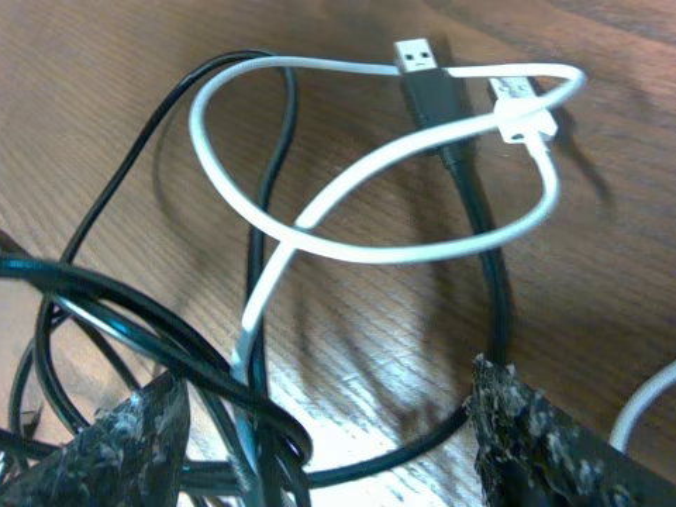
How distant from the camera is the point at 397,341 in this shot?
0.15 m

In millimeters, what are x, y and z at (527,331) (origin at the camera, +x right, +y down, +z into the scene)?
(54, 22, 132)

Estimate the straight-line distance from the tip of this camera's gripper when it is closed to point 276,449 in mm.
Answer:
14

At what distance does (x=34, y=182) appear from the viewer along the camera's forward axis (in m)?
0.27

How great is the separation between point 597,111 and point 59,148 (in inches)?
10.75

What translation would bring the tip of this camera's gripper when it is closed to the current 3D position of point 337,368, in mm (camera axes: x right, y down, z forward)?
(3, 5, 62)

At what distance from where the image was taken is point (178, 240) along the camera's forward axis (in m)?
0.20

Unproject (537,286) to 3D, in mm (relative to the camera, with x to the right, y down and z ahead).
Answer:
(57, 10, 134)

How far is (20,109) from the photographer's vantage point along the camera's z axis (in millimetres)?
296

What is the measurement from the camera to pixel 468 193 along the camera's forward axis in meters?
0.15

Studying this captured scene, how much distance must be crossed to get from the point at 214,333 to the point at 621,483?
0.15m

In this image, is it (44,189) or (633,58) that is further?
(44,189)

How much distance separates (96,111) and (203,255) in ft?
0.42

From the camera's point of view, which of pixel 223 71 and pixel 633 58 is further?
pixel 223 71

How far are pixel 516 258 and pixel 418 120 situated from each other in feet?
0.19

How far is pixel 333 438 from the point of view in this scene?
0.499 feet

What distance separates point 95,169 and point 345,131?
15.2cm

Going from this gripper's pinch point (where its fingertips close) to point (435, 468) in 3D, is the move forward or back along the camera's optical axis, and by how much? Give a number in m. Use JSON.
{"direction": "forward", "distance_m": 0.041}

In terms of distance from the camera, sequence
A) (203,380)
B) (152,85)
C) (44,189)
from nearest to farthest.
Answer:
(203,380), (152,85), (44,189)

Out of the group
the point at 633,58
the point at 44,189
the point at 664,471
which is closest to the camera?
the point at 664,471

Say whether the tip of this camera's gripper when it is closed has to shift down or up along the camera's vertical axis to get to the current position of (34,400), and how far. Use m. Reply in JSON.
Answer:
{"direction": "down", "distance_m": 0.041}

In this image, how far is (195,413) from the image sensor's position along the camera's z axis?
0.18 metres

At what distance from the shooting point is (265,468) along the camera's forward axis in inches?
3.87

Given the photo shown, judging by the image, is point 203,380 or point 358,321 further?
point 358,321

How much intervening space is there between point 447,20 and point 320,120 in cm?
5.8

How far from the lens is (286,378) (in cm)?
16.4

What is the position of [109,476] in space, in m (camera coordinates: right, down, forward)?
(-0.033, 0.032, 0.065)
